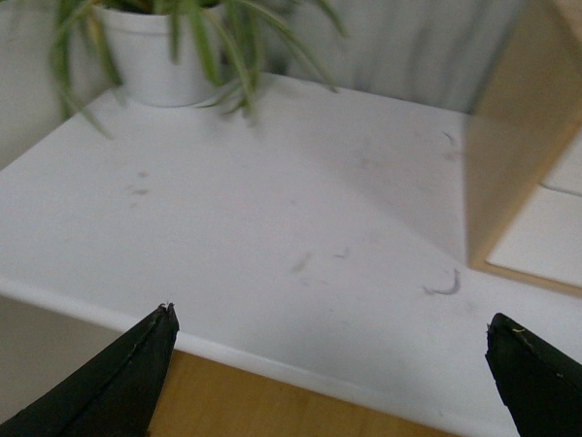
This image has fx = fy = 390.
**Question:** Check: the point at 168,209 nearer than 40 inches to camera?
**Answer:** yes

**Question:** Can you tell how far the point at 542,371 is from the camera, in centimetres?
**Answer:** Somewhere near 7.8 centimetres.

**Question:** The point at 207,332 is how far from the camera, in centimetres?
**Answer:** 30.4 centimetres from the camera.

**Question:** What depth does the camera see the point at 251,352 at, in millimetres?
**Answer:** 294 millimetres.

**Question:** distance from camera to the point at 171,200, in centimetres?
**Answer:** It's roughly 42.2 centimetres from the lens.

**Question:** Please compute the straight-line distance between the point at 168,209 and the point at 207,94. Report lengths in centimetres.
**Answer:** Estimated: 22.1 centimetres.

